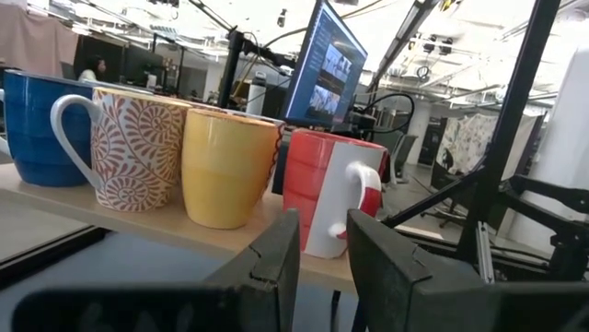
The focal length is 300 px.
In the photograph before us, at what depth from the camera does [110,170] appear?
0.257 meters

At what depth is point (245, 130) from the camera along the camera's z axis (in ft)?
0.808

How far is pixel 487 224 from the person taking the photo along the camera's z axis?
72.0 centimetres

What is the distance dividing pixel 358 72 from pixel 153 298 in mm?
1568

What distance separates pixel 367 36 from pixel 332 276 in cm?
390.0

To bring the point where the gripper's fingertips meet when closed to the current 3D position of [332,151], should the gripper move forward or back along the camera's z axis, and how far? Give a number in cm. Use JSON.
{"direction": "forward", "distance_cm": 11.7}

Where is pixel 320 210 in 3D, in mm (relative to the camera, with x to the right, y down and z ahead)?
(19, 34, 240)

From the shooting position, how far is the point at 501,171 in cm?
71.2

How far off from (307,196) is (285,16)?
15.505 feet

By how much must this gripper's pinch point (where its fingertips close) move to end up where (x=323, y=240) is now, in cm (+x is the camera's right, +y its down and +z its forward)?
(1.2, 4.0, 13.7)

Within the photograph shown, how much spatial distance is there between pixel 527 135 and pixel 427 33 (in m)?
2.145

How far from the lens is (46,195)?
0.272 metres

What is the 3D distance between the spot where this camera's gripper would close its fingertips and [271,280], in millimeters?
53

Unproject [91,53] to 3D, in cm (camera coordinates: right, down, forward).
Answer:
(-271.9, -151.7, 389.9)

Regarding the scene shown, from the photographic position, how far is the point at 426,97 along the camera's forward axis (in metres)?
4.692

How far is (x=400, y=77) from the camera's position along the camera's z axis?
4694mm

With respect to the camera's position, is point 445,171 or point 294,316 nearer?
point 294,316

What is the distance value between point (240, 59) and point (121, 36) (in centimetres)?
448.2

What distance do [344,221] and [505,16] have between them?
4830 mm

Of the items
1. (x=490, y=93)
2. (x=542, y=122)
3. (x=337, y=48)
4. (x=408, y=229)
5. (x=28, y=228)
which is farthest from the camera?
(x=490, y=93)

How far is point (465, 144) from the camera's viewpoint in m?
3.935

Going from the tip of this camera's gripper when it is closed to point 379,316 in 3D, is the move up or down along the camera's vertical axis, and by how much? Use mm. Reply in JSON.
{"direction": "down", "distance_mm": 19}

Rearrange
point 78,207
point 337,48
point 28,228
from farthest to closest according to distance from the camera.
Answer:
1. point 337,48
2. point 28,228
3. point 78,207

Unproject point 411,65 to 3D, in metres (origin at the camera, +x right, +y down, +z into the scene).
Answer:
(1.781, -1.594, 4.602)

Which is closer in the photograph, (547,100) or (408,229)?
(408,229)

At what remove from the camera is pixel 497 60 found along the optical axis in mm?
4283
